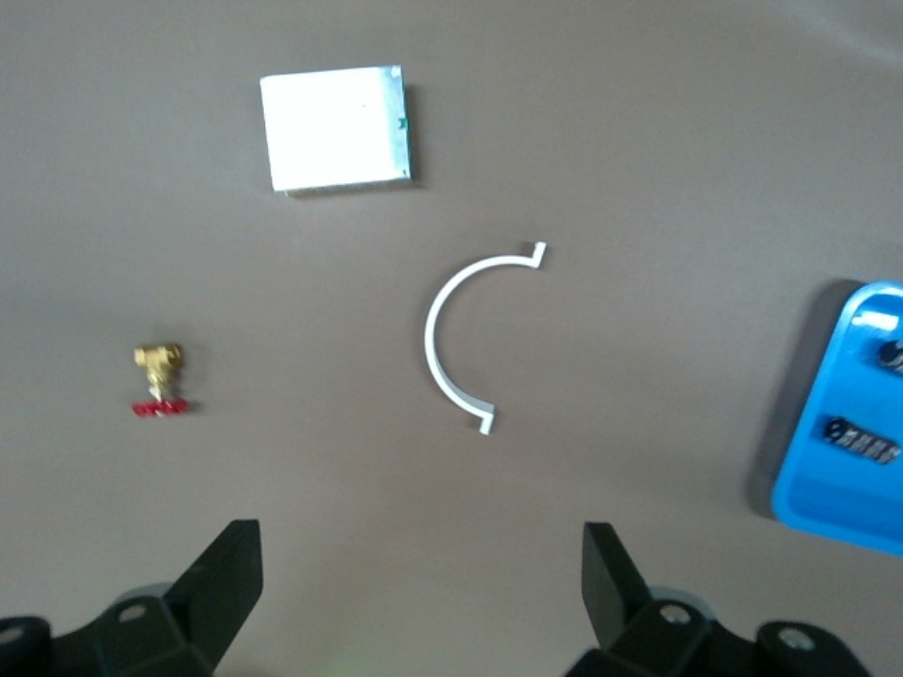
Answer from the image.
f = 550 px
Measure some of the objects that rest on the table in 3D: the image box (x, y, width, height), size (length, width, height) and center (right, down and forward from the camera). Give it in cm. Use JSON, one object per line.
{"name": "brass valve", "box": [134, 343, 48, 59], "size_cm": [5.7, 4.0, 2.2], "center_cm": [-30.2, 3.4, 57.0]}
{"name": "white curved plastic part", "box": [425, 241, 121, 193], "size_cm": [19.7, 9.3, 2.6], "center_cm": [2.1, -0.9, 55.3]}

